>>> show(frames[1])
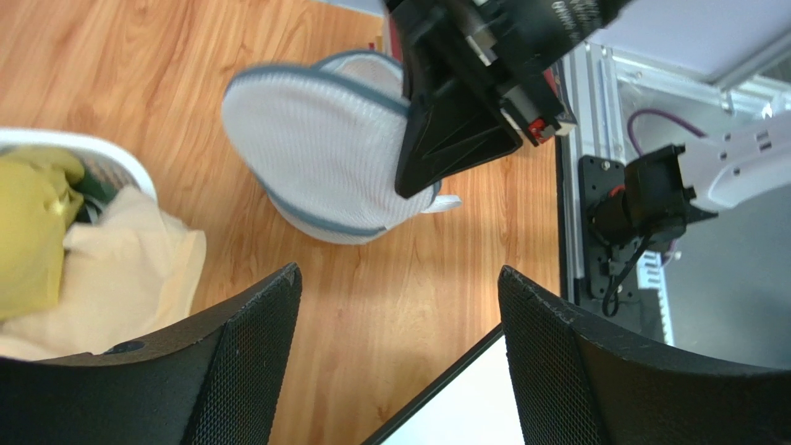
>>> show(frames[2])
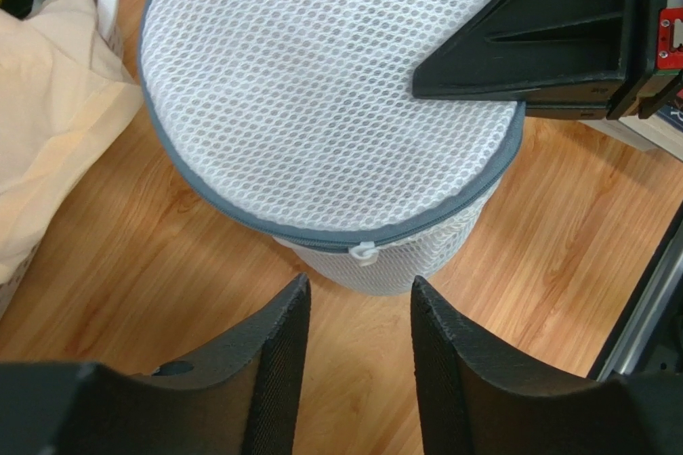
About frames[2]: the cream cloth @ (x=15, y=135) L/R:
Left
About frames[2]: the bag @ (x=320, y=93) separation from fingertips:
88 mm
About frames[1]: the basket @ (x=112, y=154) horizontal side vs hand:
Left
